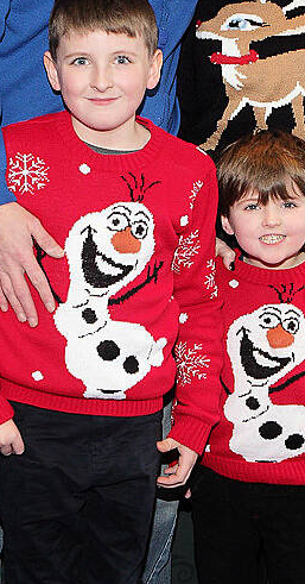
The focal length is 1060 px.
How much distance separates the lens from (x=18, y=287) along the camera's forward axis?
1.46 m

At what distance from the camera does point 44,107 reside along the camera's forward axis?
63.3 inches

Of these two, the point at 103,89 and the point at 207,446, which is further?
the point at 207,446

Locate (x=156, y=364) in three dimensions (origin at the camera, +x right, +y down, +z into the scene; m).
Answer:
(0.01, 0.10, 1.52)

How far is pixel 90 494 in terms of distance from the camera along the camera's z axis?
1.55 m

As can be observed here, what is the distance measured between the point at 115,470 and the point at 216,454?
0.22 m

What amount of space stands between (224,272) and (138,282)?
238mm

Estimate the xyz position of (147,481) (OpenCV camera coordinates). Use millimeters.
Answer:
(-7, 275, 1560)

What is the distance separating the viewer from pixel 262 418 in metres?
1.64

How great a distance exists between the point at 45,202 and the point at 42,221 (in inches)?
1.1

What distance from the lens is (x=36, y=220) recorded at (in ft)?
4.79

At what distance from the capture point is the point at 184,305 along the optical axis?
1629mm

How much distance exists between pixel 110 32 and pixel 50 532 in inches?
27.6

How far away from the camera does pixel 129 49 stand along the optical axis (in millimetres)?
1441

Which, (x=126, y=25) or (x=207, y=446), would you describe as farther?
(x=207, y=446)

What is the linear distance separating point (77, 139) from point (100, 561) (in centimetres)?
61

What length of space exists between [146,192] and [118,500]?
44 cm

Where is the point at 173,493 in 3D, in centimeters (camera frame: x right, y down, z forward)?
(3, 32, 172)

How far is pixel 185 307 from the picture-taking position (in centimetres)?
163

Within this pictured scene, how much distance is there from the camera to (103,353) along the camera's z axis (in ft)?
4.85
